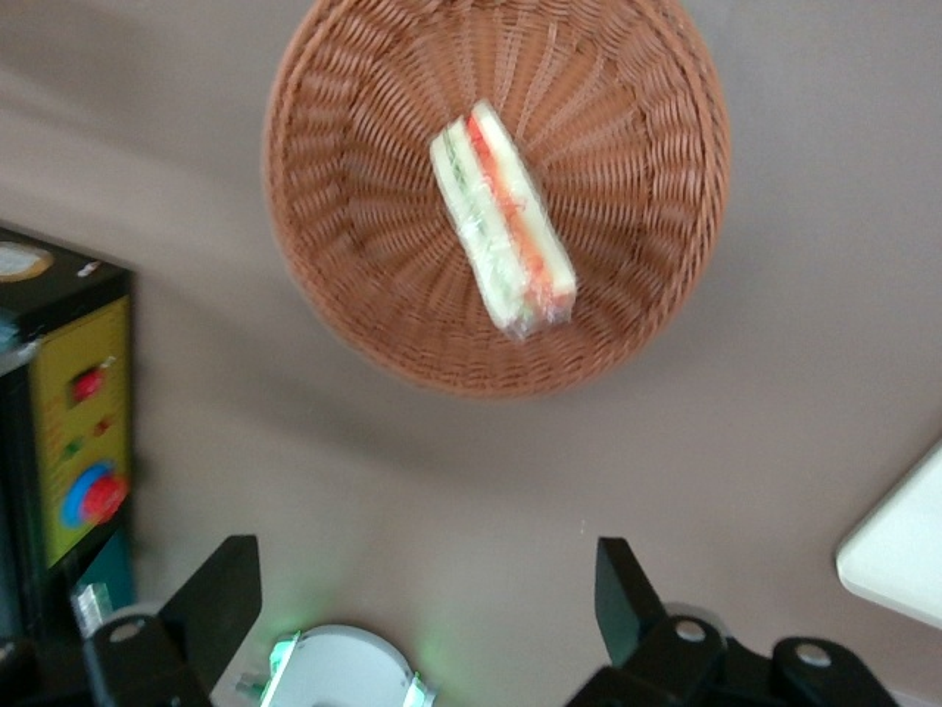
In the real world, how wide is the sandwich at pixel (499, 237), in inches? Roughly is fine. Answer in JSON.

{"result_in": 2}

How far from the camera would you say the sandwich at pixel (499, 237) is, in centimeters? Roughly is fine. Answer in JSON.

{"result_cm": 32}

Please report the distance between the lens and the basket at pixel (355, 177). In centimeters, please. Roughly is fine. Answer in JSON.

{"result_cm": 41}

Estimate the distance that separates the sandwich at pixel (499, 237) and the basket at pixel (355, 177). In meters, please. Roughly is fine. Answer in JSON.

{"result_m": 0.15}

